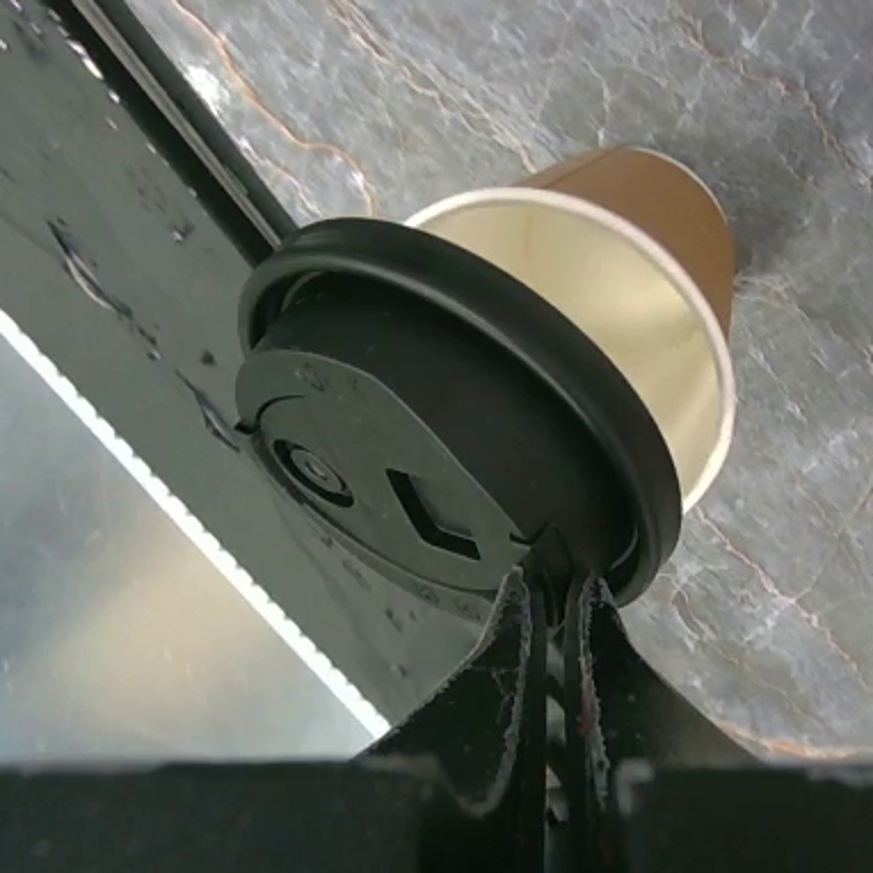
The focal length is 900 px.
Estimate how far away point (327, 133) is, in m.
0.278
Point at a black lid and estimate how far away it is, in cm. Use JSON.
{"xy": [430, 407], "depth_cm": 12.9}
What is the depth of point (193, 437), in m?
0.364
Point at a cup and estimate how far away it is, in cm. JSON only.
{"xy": [613, 234], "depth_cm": 17.5}
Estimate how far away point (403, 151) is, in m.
0.274
